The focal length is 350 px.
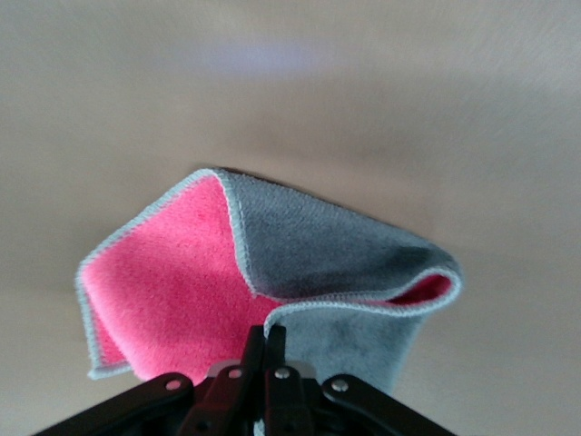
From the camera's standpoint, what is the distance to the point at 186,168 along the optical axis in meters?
0.159

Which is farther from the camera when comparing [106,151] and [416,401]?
[416,401]

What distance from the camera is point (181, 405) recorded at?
0.344ft

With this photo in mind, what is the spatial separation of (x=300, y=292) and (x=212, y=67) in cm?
10.8

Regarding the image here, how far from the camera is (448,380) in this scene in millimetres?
214

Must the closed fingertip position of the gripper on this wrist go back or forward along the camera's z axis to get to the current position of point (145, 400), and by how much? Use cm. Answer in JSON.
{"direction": "back", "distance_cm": 6.2}

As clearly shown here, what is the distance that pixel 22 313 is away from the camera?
197 millimetres

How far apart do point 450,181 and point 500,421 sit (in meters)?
0.178

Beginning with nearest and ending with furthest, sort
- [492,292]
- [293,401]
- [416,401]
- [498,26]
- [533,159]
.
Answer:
[293,401], [498,26], [533,159], [492,292], [416,401]

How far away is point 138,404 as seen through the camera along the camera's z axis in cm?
10.0

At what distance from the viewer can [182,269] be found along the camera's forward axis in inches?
6.91

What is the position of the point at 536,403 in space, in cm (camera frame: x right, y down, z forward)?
(15.6, 11.7, 22.2)

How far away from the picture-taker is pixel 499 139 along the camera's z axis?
5.94 inches

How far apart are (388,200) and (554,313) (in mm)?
120

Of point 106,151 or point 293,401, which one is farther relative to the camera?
point 106,151

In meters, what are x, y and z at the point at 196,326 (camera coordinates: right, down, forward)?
(-0.047, 0.052, 0.170)

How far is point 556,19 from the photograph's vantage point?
0.131 m

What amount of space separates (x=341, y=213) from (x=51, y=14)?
138mm

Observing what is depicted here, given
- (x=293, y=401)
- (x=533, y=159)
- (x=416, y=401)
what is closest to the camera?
(x=293, y=401)

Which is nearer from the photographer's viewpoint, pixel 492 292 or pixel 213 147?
pixel 213 147

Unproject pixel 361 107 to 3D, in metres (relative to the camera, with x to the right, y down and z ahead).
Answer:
(0.029, -0.046, 0.146)

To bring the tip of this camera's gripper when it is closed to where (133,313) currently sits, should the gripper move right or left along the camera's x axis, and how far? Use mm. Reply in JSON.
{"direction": "left", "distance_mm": 64}

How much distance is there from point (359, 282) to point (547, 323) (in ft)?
0.380

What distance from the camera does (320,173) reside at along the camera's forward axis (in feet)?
0.520

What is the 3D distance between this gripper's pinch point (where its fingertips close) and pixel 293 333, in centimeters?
1.4

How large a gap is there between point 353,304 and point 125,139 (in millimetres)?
125

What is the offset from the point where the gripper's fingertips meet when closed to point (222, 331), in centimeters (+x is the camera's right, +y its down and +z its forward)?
(-2.4, -0.5, 0.9)
